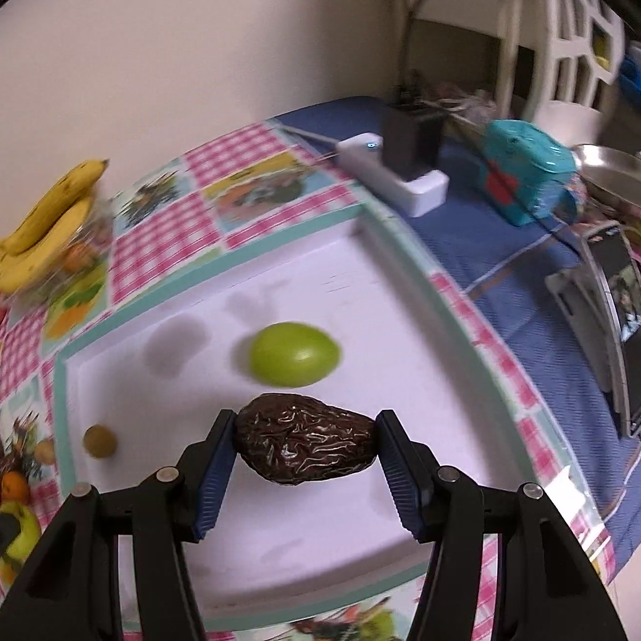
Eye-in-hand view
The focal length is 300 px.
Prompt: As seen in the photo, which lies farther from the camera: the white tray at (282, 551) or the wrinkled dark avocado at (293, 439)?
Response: white tray

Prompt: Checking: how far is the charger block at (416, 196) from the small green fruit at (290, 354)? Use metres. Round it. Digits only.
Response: 0.18

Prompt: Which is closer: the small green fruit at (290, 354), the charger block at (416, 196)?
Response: small green fruit

